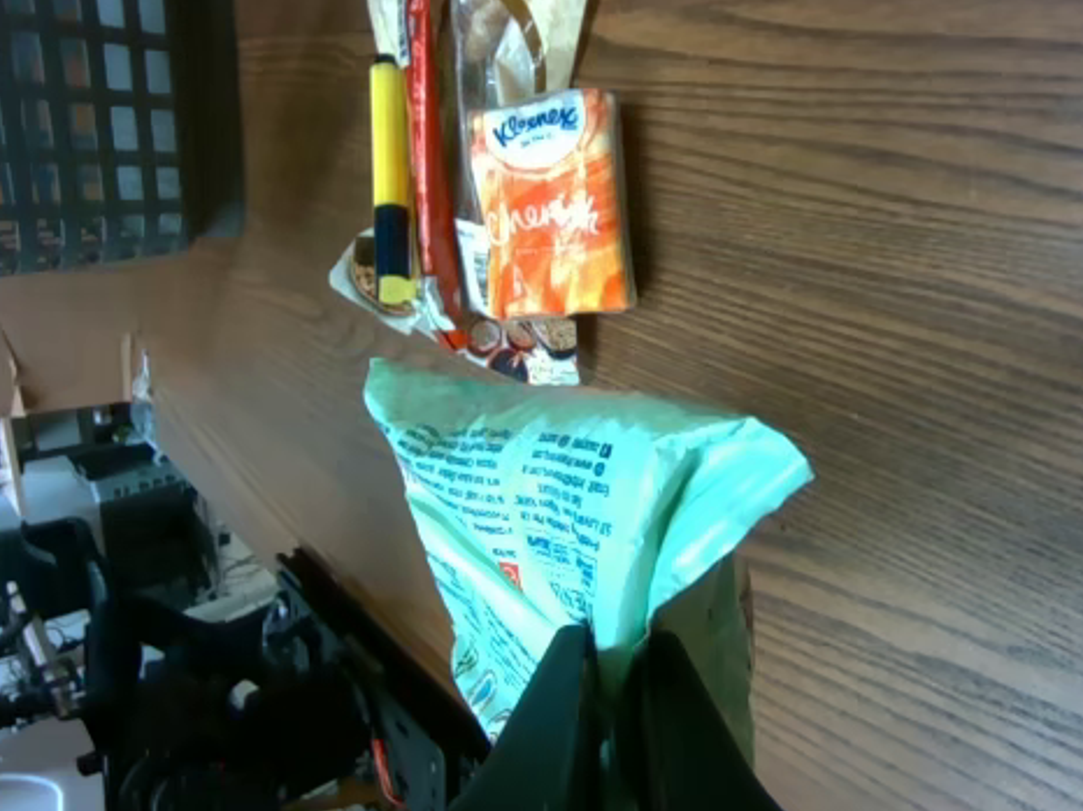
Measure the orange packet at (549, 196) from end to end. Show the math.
True size ≈ 7.3 cm
Endpoints: (540, 98), (560, 313)
Size in the image = √((560 - 540)² + (313 - 98)²) = 216 px
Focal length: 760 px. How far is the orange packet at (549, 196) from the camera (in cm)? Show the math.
Depth = focal length · true size / size in the image = 760 · 7.3 / 216 = 25.7 cm
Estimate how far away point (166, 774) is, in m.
0.370
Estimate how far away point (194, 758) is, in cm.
37.8
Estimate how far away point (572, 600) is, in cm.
9.7
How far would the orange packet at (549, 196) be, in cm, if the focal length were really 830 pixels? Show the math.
Depth = focal length · true size / size in the image = 830 · 7.3 / 216 = 28.1 cm
